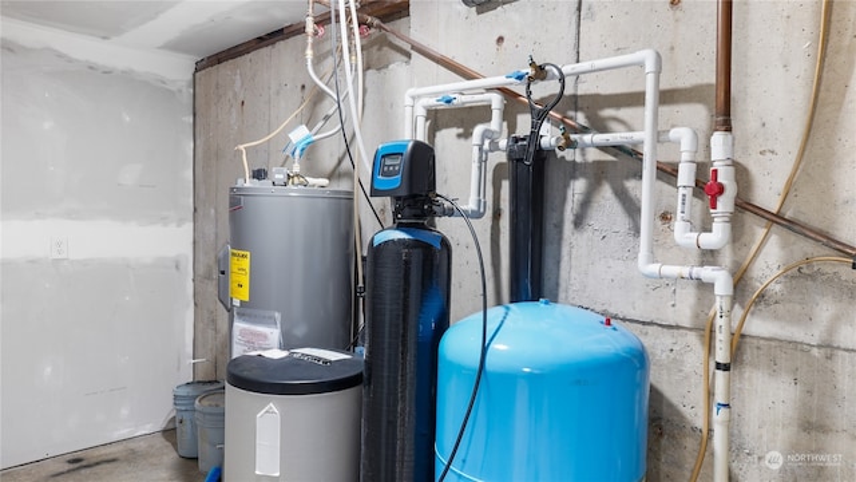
measured distance the blue plastic container at 187,414 to the black tank lid at 296,371 ... 1.68 metres.
measured distance the spot at pixel 202,351 to the spot at pixel 791,216 ... 3.29 metres.
measured distance the spot at pixel 550,42 to the spot at pixel 245,150 ... 2.02 metres.
